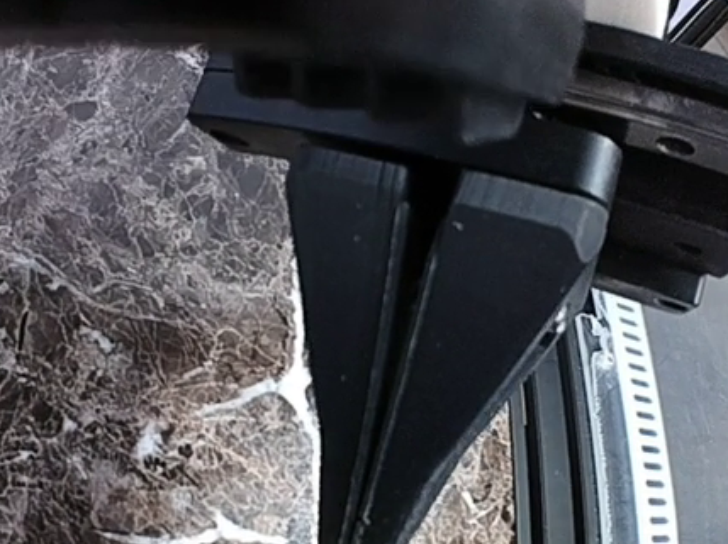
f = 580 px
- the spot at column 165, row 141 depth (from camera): 28 centimetres.
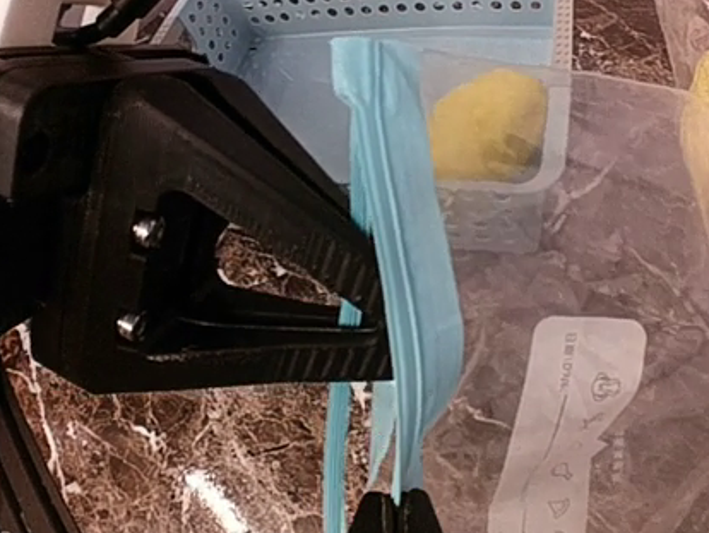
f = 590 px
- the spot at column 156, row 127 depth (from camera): 10 centimetres.
